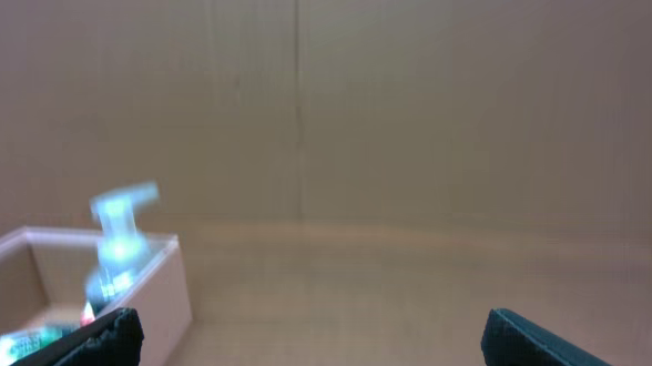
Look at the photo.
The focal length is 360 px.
The bottle at [124, 247] sits 31.1 cm from the camera.
Lining my fingers up with the bottle at [124, 247] takes a sideways move of 16.0 cm to the left.
